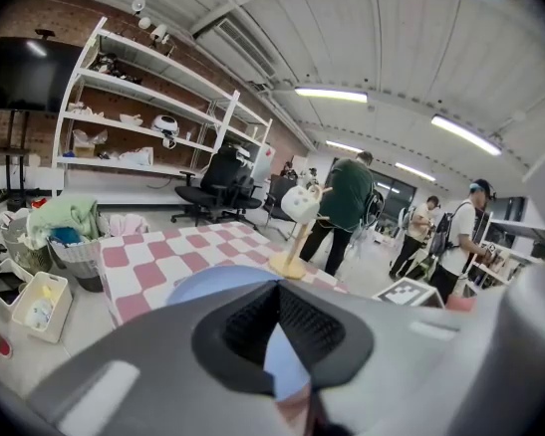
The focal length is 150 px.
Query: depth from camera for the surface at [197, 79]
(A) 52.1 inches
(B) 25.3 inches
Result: (A) 52.1 inches
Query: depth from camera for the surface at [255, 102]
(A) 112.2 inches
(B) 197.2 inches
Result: (A) 112.2 inches
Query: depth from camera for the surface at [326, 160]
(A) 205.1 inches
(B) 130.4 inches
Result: (A) 205.1 inches
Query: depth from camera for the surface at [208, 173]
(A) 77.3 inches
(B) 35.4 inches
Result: (A) 77.3 inches
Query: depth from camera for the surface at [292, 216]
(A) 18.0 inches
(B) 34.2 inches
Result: (A) 18.0 inches
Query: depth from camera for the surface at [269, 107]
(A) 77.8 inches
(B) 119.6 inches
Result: (B) 119.6 inches
